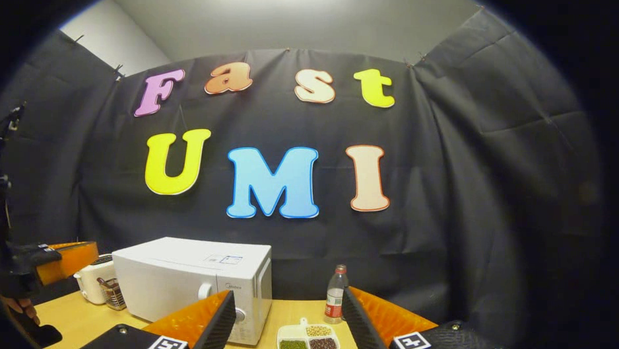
### what is distance of the spot at pixel (x=358, y=100) to the camera
Measure in m.
0.901

### How far off is the spot at pixel (x=272, y=119) from whoever took this picture (m)?
0.842

### As seen in the photo, which lies farther from the camera: the spot at pixel (x=105, y=204) or the spot at pixel (x=412, y=86)?
spot at pixel (x=412, y=86)

### Say the depth of the spot at pixel (x=178, y=254). Measure in m.
0.432

### Has the spot at pixel (x=147, y=103) got more than 0.5 m of space between it and the camera?
yep

### The spot at pixel (x=178, y=254) from the spot at pixel (x=412, y=86), distance (m)?
1.259

### Report the depth value at the spot at pixel (x=411, y=128). Measure in m.
0.863

